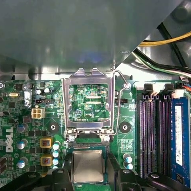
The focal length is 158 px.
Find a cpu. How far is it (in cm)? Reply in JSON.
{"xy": [89, 166], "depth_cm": 15.6}
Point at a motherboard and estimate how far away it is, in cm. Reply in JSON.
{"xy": [14, 119], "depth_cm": 16.7}
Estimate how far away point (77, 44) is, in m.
0.088
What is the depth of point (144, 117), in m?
0.163
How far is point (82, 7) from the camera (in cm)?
5.3
